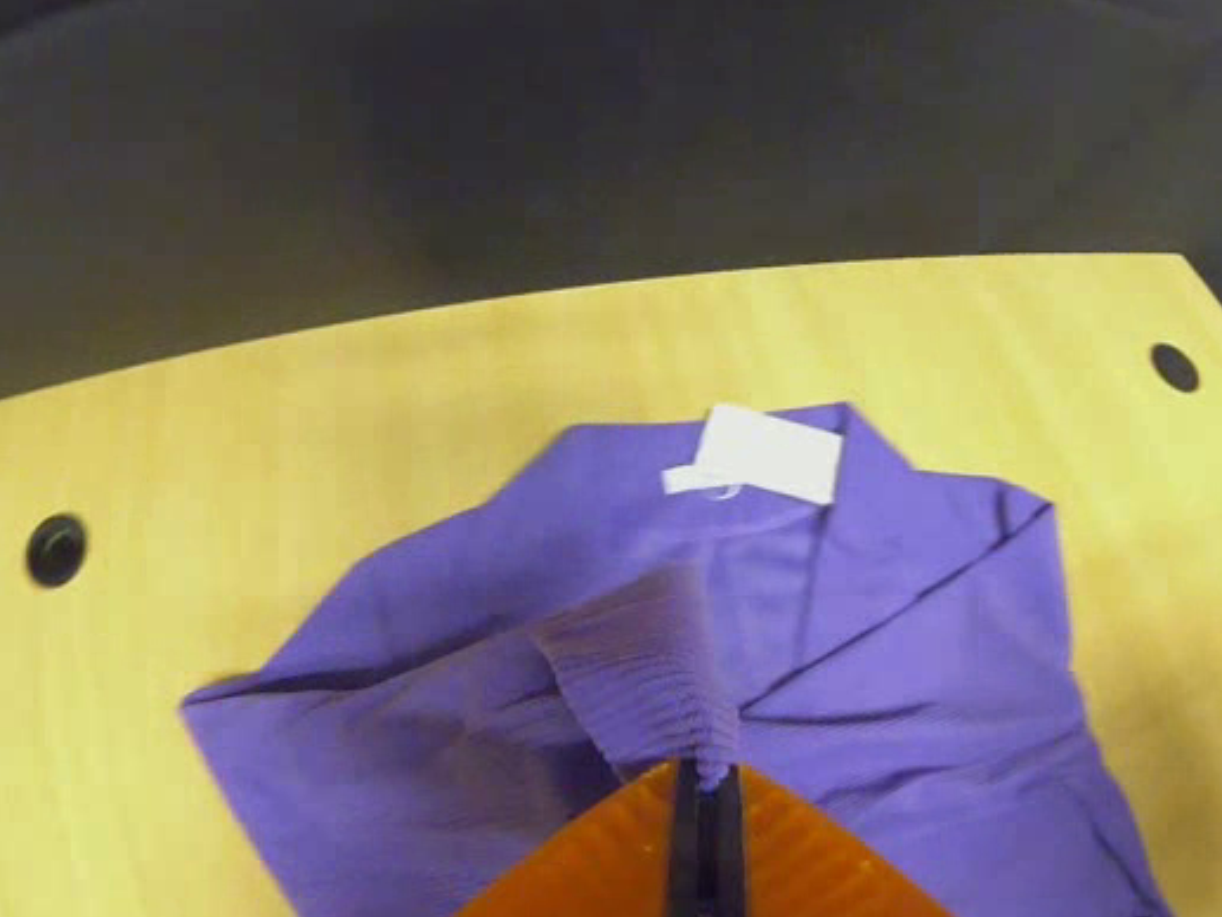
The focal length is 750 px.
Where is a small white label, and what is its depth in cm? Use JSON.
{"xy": [771, 454], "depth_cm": 45.2}
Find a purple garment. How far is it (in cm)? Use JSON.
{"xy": [436, 726], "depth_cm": 33.2}
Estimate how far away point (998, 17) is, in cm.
31.6
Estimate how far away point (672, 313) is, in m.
0.517
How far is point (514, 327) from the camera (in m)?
0.496
